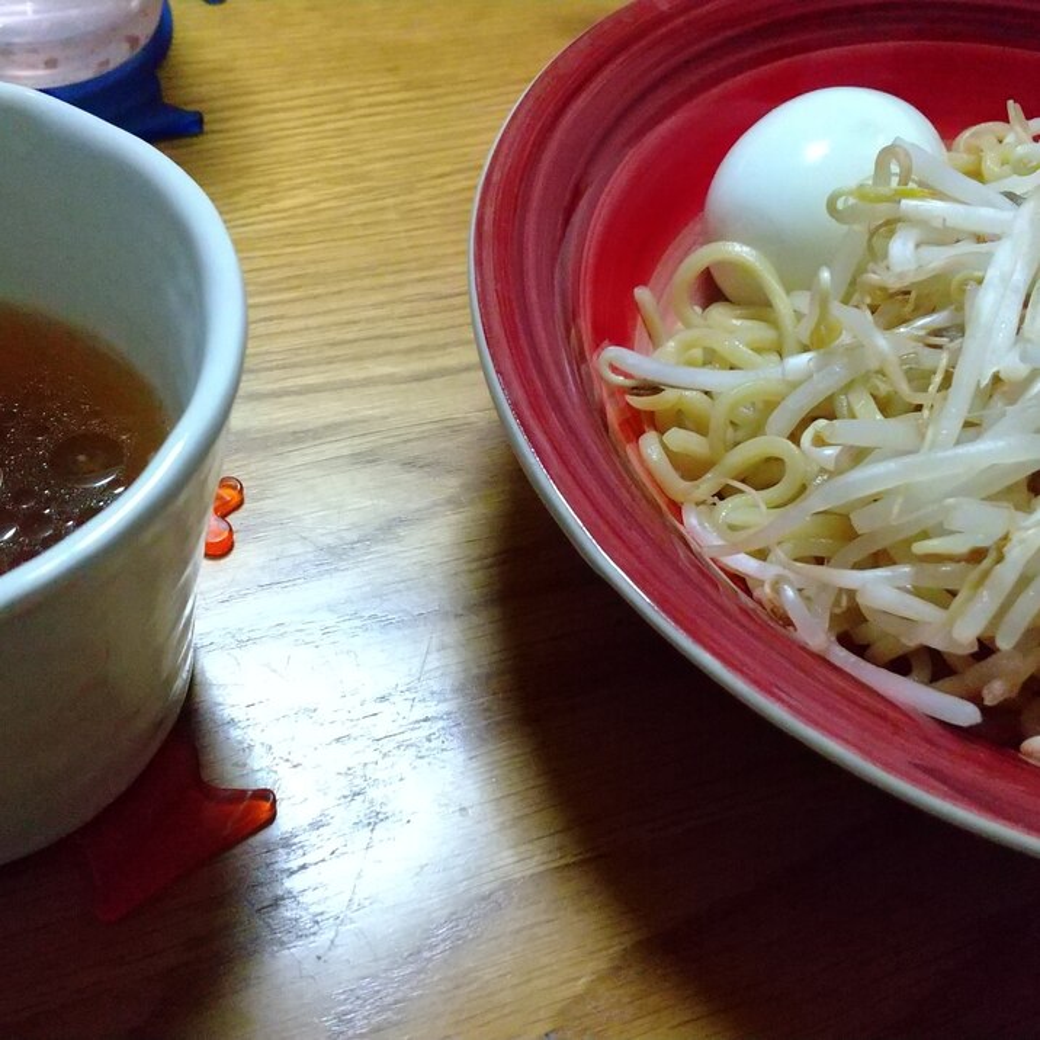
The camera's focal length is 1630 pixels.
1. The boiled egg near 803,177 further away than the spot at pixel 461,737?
Yep
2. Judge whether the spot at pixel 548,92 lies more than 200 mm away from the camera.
Yep
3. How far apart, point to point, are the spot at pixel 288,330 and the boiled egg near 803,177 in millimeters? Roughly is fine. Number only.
103
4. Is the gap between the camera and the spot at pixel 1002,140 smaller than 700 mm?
Yep
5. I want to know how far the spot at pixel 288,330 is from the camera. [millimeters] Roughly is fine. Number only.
313
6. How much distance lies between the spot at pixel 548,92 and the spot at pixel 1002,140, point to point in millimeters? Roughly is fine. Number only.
100
